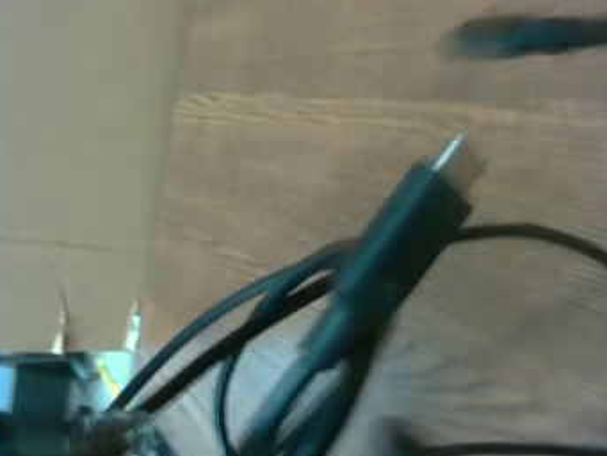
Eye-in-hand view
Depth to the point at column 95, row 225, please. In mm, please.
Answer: The camera is 768 millimetres from the point at column 95, row 225.
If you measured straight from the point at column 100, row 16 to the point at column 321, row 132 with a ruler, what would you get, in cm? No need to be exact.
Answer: Just about 40 centimetres.
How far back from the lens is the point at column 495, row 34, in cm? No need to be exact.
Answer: Depth: 37 centimetres.
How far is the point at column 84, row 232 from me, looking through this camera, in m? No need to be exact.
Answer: Estimated at 0.76 metres.
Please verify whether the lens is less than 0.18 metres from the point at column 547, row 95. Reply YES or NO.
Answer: NO
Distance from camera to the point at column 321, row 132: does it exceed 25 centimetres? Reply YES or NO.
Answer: YES
